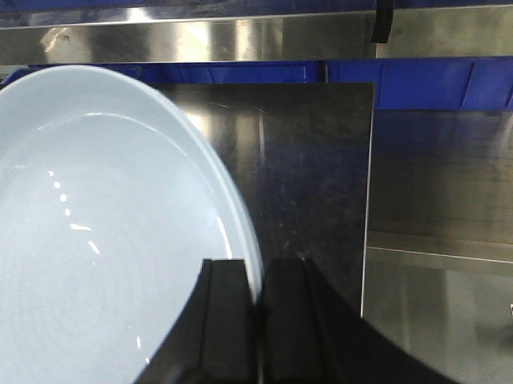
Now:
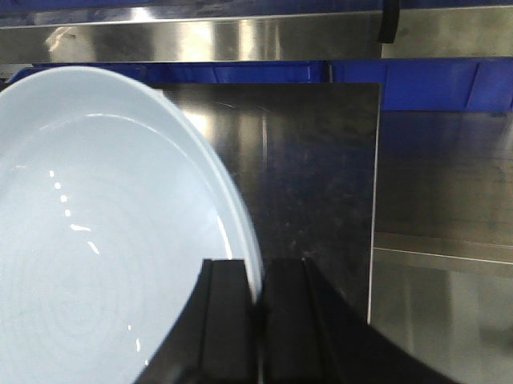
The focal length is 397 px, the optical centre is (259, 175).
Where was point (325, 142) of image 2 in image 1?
[319, 142]
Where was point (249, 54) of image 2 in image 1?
[244, 55]
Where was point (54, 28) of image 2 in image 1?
[47, 29]
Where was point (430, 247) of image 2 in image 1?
[426, 246]
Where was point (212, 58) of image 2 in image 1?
[208, 59]
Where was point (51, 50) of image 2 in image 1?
[45, 50]
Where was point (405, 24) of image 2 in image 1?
[398, 24]
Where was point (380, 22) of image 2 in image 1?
[374, 21]
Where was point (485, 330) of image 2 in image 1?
[480, 329]
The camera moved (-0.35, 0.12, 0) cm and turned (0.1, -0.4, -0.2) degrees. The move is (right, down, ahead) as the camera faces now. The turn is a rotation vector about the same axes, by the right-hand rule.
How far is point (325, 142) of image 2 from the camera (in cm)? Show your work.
Match in image 1: (319, 142)
Lens distortion: small
Corrected for the turn = (319, 142) rotated by (-0.1, 0.4, 0.2) degrees = (322, 143)
Parallax in x = 322 − 325 = -3 px, too small to triangulate
Depth ≈ 46.4 cm
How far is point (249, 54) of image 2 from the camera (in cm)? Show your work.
Match in image 1: (244, 55)
Lens distortion: small
Corrected for the turn = (244, 55) rotated by (-0.1, 0.4, 0.2) degrees = (247, 56)
Parallax in x = 247 − 249 = -2 px, too small to triangulate
Depth ≈ 50.2 cm
